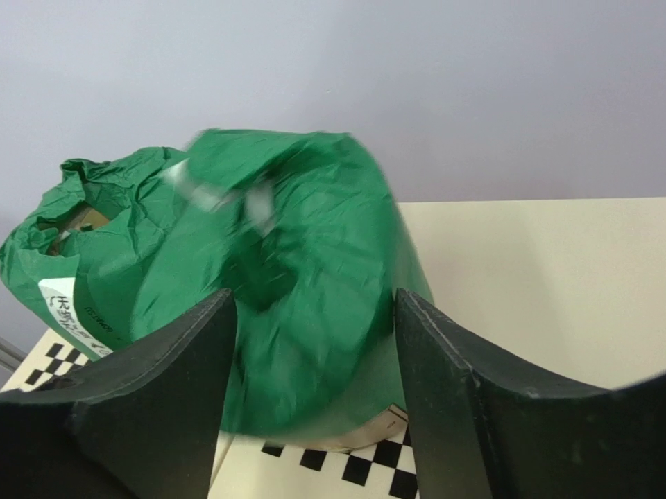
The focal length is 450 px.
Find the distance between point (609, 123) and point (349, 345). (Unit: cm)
distance from point (609, 123) to point (349, 345) is roughly 45.7 cm
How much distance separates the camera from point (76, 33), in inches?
The range from the camera to point (76, 33) is 16.3 in.
